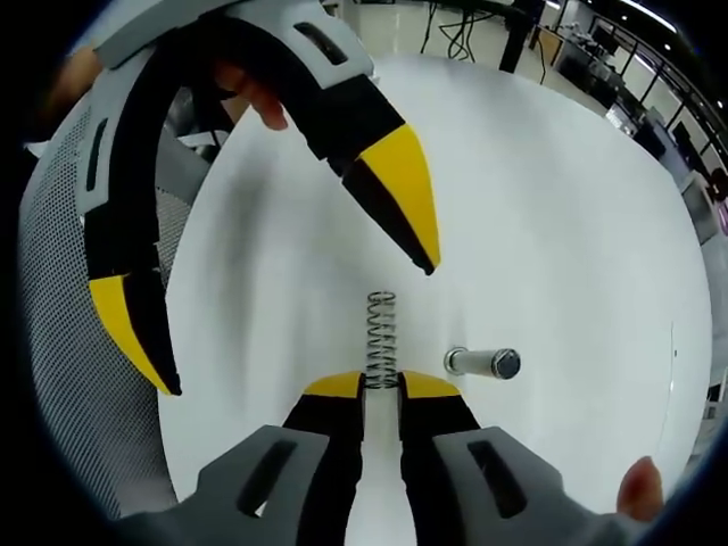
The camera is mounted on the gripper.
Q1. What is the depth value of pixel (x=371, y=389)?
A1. 12 centimeters

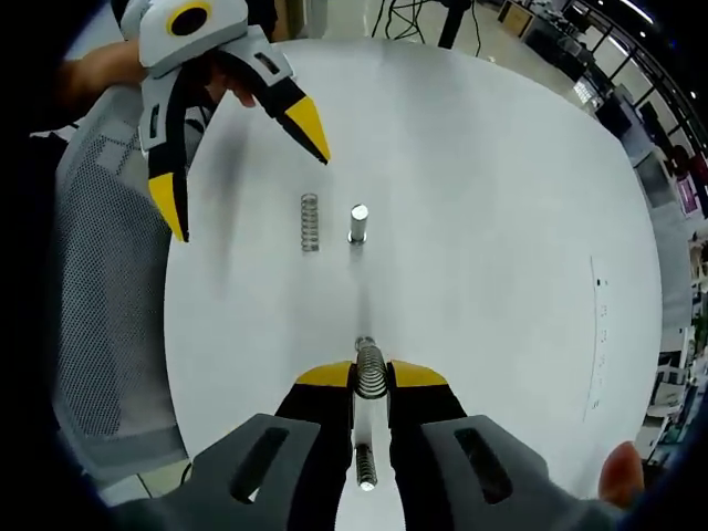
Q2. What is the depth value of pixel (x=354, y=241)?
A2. 20 centimeters

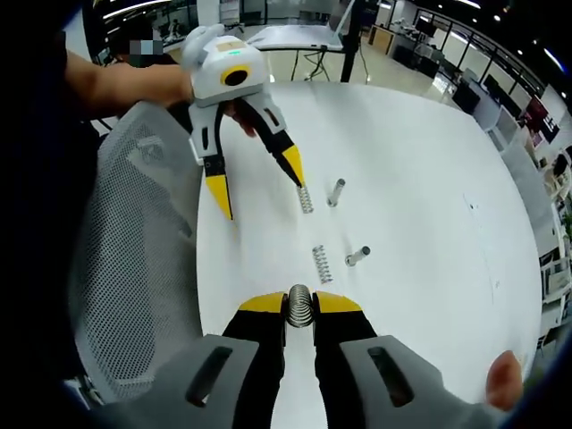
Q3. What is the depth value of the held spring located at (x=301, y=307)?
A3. 11 centimeters

